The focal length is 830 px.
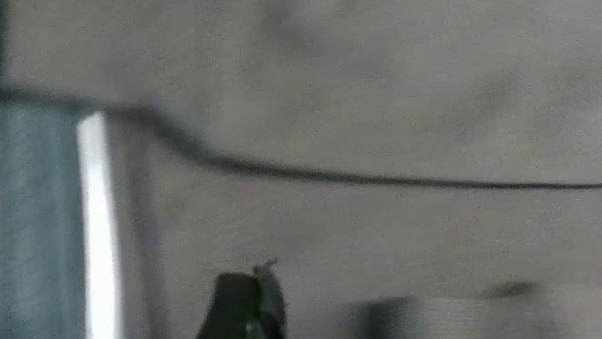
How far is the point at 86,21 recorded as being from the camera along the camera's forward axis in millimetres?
215

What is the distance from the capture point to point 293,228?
0.230m

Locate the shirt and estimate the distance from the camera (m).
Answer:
(441, 19), 0.255 m

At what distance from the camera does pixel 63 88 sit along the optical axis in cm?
20.9

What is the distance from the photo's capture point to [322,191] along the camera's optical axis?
0.770 feet

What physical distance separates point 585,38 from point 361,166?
8.8 centimetres

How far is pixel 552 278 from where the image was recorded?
0.834 ft

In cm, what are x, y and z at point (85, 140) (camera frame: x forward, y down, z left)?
(21.4, -0.8, 5.7)

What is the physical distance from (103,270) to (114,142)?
3.4 cm

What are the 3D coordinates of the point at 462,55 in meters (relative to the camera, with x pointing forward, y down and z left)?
(0.255, -0.035, -0.048)

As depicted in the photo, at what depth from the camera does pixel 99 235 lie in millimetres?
213

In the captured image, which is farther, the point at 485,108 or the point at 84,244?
the point at 485,108

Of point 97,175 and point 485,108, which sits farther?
point 485,108

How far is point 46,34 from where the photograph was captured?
0.208 metres

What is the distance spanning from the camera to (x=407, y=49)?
0.819 feet

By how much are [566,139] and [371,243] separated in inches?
2.83

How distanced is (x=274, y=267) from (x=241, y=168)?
2.8 cm
